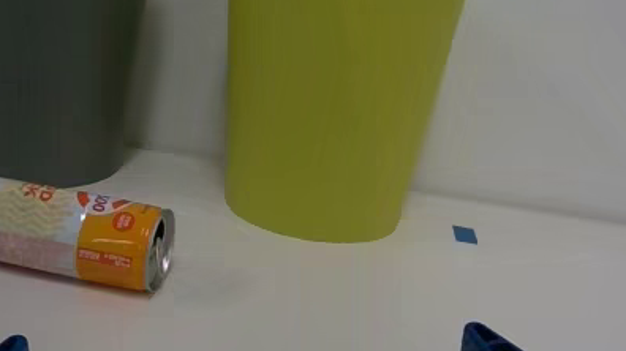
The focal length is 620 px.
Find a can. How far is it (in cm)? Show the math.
Position in the image: (76, 234)
Edges: (52, 271), (70, 189)
Apparent size = √((70 − 52)² + (271 − 189)²) = 84 px
Actual size ≈ 5.1 cm
Distance from the camera = focal length × actual size / apparent size = 620 × 5.1 / 84 = 37.6 cm
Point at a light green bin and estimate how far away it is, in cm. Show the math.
Position in the image: (335, 76)
Edges: (230, 78), (434, 96)
Apparent size = √((434 − 230)² + (96 − 78)²) = 205 px
Actual size ≈ 16.4 cm
Distance from the camera = focal length × actual size / apparent size = 620 × 16.4 / 205 = 49.6 cm
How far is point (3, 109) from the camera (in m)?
0.506
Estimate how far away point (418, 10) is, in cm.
43.9
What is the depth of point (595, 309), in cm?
43.8
